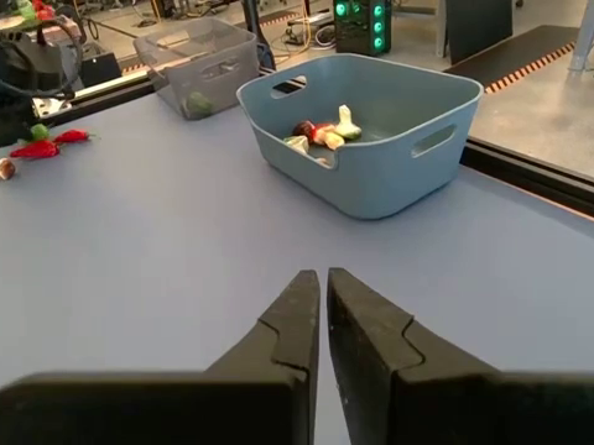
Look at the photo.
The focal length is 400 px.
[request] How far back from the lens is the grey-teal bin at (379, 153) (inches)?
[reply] 11.3 in
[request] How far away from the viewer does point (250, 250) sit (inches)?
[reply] 13.1 in
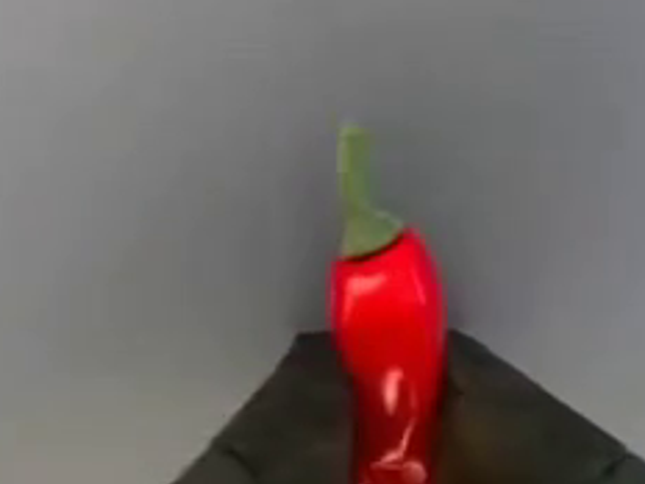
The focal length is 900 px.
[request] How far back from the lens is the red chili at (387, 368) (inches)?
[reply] 3.8 in
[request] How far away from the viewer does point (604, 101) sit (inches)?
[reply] 4.0 in
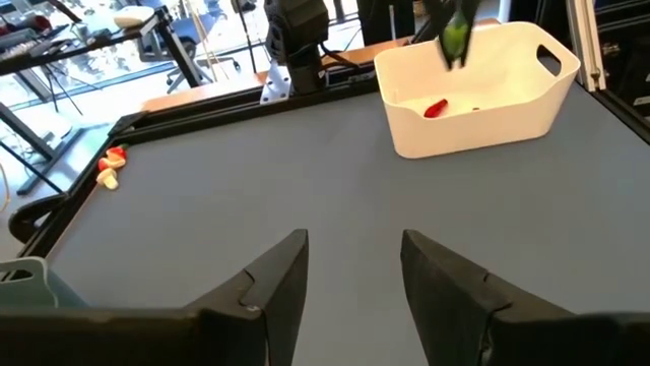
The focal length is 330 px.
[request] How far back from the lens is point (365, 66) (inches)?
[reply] 20.8 in
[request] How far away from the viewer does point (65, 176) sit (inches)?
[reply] 86.5 in
